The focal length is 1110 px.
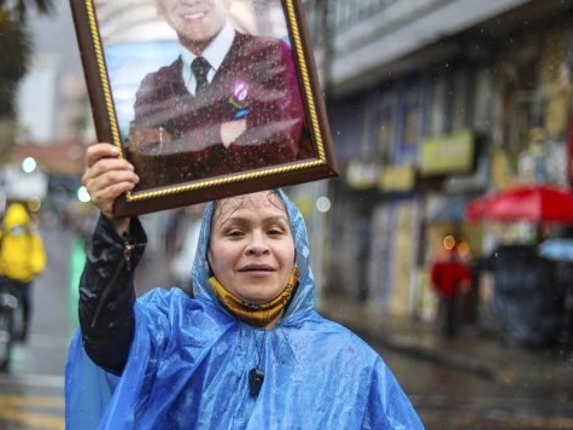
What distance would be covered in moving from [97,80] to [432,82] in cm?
2134

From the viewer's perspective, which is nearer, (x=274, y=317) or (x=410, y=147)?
(x=274, y=317)

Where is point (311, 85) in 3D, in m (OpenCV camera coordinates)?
(0.06, -0.33, 2.82)

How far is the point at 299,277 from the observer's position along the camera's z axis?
3.00m

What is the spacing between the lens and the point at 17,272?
11.6 metres

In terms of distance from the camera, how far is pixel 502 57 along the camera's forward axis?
2006 centimetres

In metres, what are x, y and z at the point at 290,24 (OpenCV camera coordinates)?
(0.01, -0.49, 2.87)

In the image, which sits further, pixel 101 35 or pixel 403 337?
pixel 403 337

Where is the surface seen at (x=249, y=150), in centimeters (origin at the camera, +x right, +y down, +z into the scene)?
(-9, -16, 276)

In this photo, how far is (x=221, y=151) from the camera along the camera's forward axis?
9.00 feet

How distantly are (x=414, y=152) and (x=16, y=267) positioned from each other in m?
14.4

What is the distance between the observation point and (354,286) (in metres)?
30.1

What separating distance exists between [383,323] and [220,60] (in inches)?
745

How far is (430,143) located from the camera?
22.7 metres

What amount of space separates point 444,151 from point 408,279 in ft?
13.3

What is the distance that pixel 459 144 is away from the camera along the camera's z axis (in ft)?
68.5

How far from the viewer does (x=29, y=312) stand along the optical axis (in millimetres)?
11865

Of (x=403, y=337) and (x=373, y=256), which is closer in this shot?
(x=403, y=337)

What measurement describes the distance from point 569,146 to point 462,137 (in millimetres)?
4220

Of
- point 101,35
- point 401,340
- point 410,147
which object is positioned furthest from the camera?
point 410,147

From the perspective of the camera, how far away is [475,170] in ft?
68.1

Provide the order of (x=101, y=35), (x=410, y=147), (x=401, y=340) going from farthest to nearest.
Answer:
(x=410, y=147), (x=401, y=340), (x=101, y=35)

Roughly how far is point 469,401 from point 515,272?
6.00 meters
